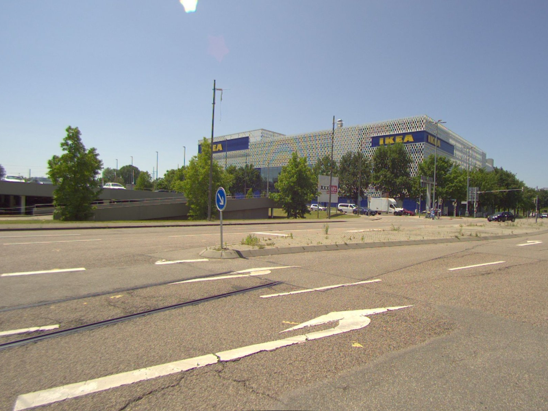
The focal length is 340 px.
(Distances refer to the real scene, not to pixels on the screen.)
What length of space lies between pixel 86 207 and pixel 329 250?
2286cm

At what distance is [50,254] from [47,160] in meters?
19.2

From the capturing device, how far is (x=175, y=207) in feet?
112

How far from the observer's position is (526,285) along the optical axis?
20.9 feet

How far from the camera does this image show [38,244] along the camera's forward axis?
34.9 feet

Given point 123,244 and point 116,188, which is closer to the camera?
point 123,244

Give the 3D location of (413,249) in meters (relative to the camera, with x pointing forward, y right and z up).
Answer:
(11.41, 4.78, -1.44)

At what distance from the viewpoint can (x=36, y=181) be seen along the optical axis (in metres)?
35.1

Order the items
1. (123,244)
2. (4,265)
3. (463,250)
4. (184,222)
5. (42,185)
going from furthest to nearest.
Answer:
(42,185)
(184,222)
(463,250)
(123,244)
(4,265)

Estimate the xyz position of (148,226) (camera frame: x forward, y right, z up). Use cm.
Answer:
(1896, -699, -115)

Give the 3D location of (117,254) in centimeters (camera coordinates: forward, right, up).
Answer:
(891, -409, -123)

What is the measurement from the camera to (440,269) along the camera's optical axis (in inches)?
317

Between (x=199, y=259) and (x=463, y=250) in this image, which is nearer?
(x=199, y=259)

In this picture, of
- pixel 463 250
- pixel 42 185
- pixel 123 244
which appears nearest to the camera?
pixel 123 244

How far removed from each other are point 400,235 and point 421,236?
139 centimetres

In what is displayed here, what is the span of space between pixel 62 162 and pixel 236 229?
1475 centimetres

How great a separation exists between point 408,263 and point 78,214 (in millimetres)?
25062

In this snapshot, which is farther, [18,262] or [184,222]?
[184,222]

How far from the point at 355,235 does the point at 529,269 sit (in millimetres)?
6135

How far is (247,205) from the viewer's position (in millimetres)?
40891

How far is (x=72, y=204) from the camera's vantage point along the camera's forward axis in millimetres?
25016

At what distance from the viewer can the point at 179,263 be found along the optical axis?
7.99 metres

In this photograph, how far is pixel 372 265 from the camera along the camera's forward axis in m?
8.23
